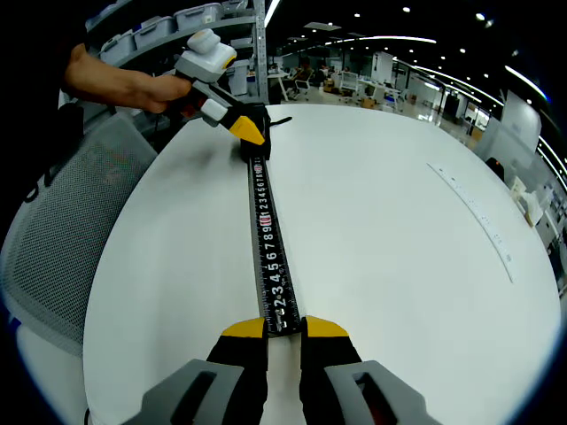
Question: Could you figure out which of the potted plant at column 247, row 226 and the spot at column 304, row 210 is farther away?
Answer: can't see any potted plant

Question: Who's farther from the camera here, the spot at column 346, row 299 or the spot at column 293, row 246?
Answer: the spot at column 293, row 246

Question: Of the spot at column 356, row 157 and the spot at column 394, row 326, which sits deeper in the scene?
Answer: the spot at column 356, row 157

